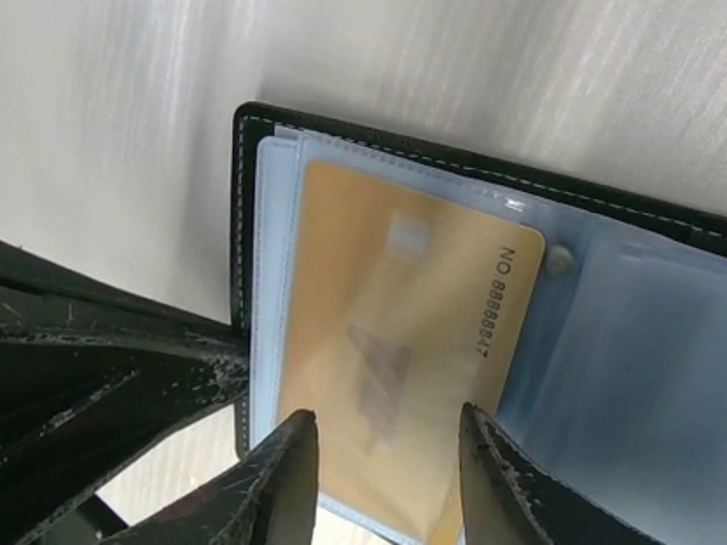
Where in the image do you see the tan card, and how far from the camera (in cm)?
(399, 360), 15.4 cm

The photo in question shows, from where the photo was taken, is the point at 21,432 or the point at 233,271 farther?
the point at 233,271

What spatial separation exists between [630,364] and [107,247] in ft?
0.536

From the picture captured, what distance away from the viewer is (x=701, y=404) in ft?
0.389

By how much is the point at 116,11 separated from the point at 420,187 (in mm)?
104

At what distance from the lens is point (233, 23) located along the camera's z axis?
0.168m

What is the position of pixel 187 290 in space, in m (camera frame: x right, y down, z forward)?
(-0.051, 0.006, 0.203)

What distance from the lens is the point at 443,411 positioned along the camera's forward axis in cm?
15.2

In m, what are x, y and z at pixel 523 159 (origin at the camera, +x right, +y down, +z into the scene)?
(0.031, -0.022, 0.134)

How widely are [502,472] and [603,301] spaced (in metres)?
0.042

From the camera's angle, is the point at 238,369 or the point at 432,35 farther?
the point at 238,369

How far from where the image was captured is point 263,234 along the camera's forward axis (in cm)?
16.5

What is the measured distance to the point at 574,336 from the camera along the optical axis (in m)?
0.130

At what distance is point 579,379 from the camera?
0.430 ft

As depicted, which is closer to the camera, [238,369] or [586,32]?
[586,32]

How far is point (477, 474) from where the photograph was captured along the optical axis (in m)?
0.110

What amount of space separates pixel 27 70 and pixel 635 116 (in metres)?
0.185

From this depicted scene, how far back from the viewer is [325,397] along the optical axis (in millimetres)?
169
